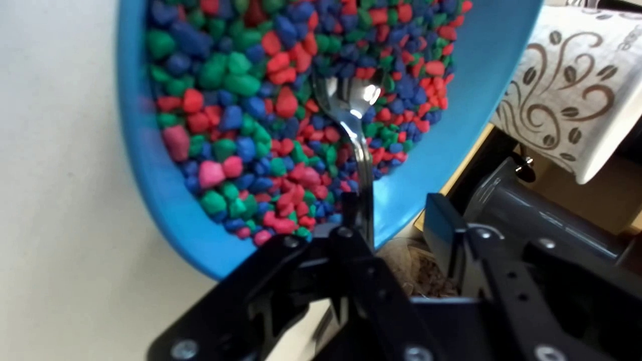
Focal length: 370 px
The distance from the silver spoon at (358, 146) to the paper cup at (556, 89) is 10 cm.
The distance from the camera to the paper cup at (556, 89) comes out to 18 cm.
Seen from the camera, the silver spoon at (358, 146) lies at a depth of 15 cm.
The straight-line distance between the spot at (162, 76) and the spot at (143, 172) is 3 cm.
In this image, the depth of the spot at (162, 76) is roughly 10 cm.
A straight line from the spot at (291, 220) to the spot at (421, 331) would be 8 cm long.
The distance separating the spot at (147, 150) and the spot at (264, 30) is roughly 5 cm.
